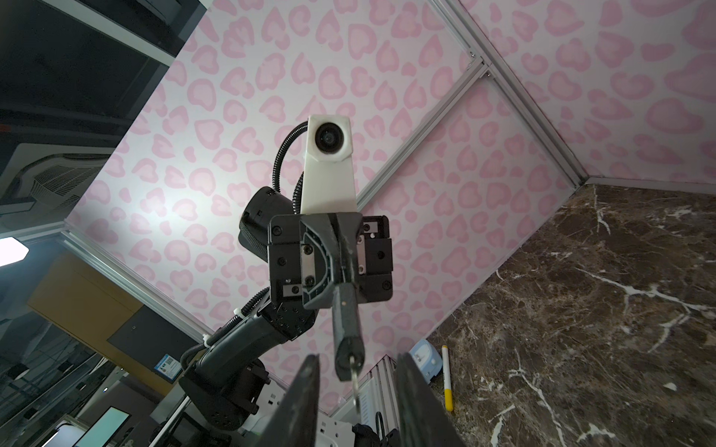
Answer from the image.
Depth comparison between the spot at pixel x=651, y=376 and the spot at pixel x=265, y=16: which is farther?

The spot at pixel x=265, y=16

Depth order question: does the spot at pixel x=424, y=154 come after the spot at pixel x=620, y=368 going away from the camera?

Yes

Under 20 inches from the camera, the spot at pixel x=445, y=275?

No

For this image, is the spot at pixel x=426, y=370 less than 52 inches away from the camera?

Yes

how far the spot at pixel x=651, y=376 from the spot at pixel x=426, y=370
Round it. Write numbers in words.

Fourteen inches

Tell me the distance from the camera to the spot at pixel x=257, y=152. Round it. Write numbers in words.

Twenty-six inches

